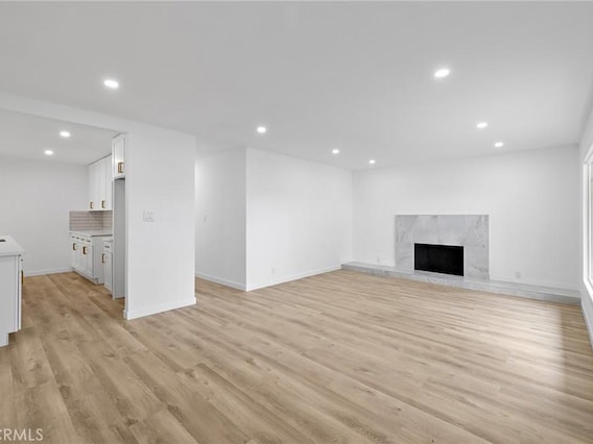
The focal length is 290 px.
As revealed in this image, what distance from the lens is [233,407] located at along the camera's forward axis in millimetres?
1983

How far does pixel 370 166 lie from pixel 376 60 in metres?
4.91

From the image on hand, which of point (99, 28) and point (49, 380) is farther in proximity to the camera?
point (49, 380)

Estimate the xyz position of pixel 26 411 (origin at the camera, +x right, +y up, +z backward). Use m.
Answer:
(-1.78, -1.25, -1.87)

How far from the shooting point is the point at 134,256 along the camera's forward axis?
3652 millimetres

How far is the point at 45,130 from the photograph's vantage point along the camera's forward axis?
149 inches

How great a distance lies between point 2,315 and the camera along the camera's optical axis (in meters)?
2.81

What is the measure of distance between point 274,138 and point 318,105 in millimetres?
1443

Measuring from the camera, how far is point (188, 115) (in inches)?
137

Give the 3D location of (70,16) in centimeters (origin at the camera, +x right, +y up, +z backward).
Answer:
(-138, 125, -174)

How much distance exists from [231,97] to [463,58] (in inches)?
81.0

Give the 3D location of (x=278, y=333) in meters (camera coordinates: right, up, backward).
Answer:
(-0.21, -1.24, -3.28)

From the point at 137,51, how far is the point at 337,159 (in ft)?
15.4

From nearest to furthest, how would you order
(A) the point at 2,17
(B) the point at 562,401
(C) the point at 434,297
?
(A) the point at 2,17
(B) the point at 562,401
(C) the point at 434,297

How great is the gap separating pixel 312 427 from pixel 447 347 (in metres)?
1.83

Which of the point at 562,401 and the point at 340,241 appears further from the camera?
the point at 340,241

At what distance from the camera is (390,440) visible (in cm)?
172

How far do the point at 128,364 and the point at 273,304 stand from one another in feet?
6.98

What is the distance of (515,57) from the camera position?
7.51 ft

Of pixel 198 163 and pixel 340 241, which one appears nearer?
pixel 198 163

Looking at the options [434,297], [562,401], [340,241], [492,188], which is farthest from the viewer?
[340,241]

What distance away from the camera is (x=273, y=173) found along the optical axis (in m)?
5.60

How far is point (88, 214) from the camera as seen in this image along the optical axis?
6.74 metres
